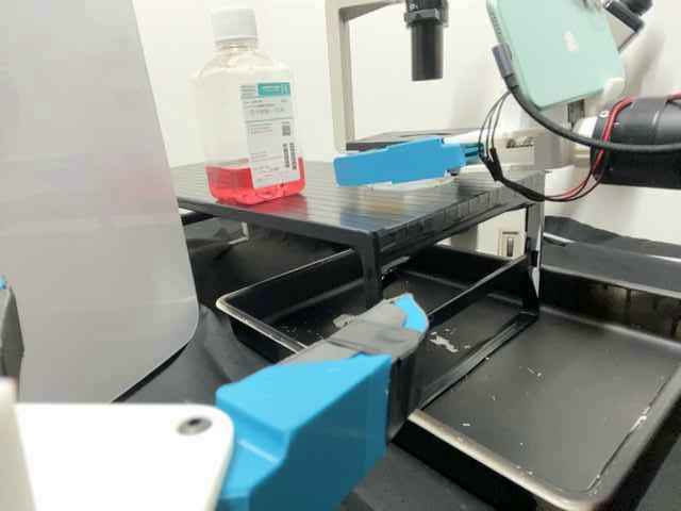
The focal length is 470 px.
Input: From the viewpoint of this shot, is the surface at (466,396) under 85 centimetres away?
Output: yes
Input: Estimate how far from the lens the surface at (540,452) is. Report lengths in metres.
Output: Somewhere near 0.31 metres.
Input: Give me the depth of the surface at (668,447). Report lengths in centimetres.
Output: It's roughly 30 centimetres from the lens.
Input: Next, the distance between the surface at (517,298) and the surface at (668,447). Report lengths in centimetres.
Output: Looks like 23 centimetres.
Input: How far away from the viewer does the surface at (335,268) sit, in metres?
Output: That's 0.58 metres.
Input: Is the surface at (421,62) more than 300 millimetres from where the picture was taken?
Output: yes
